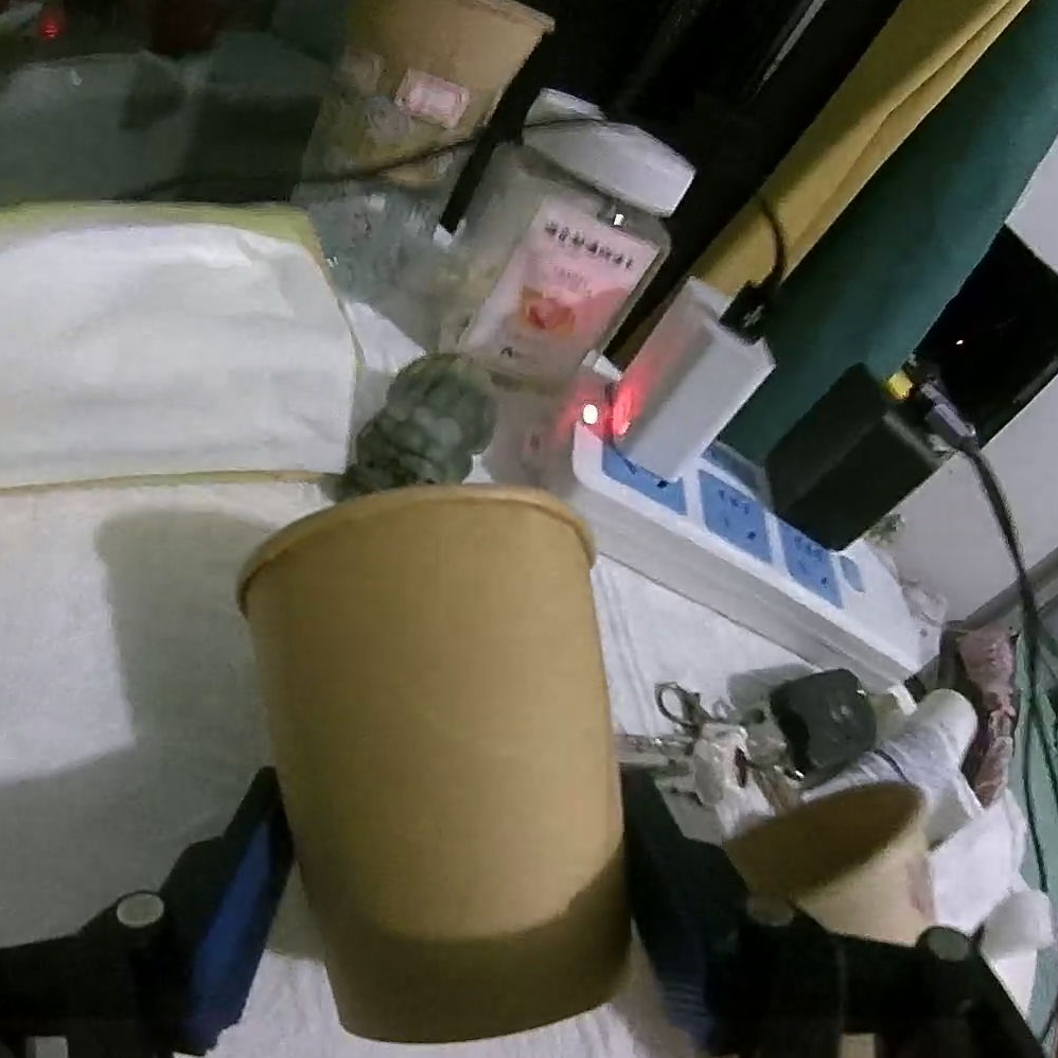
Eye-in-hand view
Query: I need the width of the plain brown paper cup @ column 424, row 630. Give it in inches.
Result: 2
